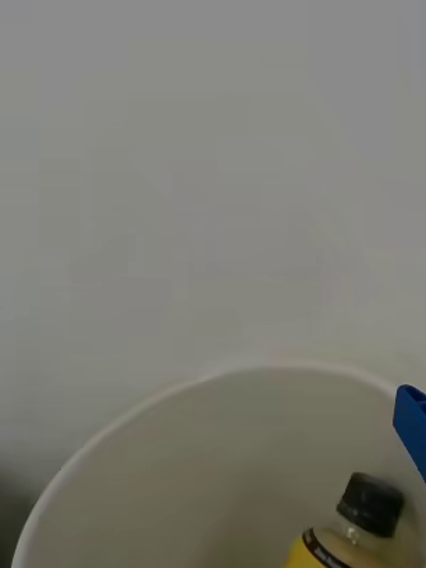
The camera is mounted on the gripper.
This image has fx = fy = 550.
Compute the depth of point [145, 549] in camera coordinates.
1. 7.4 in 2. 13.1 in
2
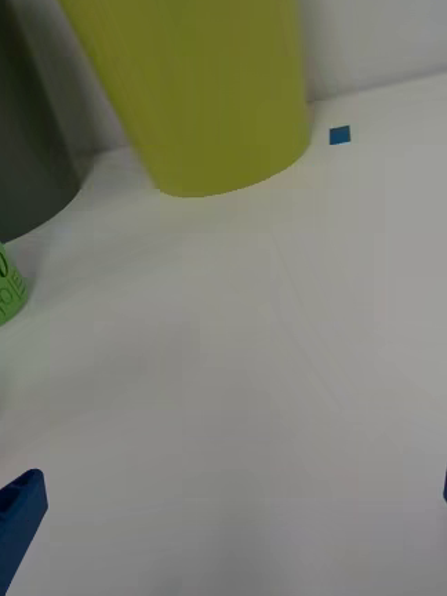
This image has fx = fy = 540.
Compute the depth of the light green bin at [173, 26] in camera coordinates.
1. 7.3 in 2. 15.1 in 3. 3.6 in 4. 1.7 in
2
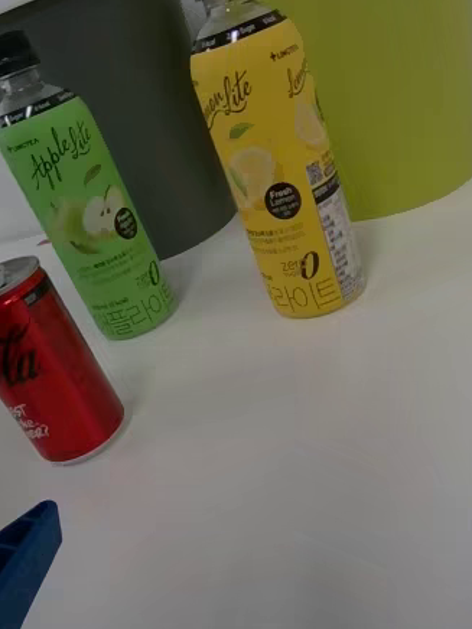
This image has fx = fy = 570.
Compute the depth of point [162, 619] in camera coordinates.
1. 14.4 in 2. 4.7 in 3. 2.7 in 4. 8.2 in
4
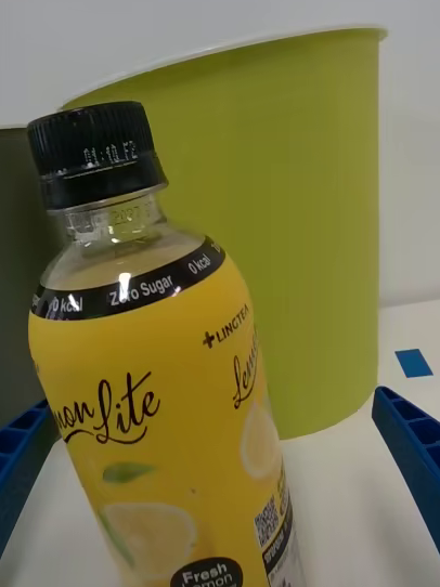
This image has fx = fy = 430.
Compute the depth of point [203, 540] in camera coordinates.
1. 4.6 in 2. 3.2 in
1
